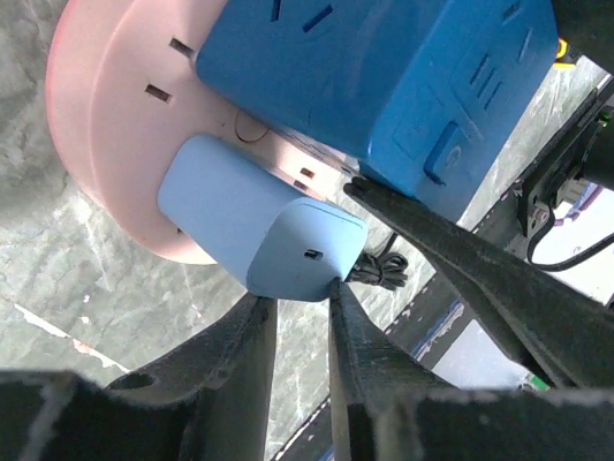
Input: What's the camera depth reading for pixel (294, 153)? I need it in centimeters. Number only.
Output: 16.6
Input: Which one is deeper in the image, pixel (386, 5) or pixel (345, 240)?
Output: pixel (345, 240)
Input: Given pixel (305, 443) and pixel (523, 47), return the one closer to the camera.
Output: pixel (523, 47)
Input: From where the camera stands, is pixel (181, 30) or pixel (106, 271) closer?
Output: pixel (181, 30)
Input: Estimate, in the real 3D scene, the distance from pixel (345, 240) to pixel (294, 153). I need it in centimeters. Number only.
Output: 4.6
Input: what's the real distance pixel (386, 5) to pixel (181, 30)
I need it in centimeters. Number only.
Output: 5.2
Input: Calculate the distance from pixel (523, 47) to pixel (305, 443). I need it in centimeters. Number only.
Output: 30.2
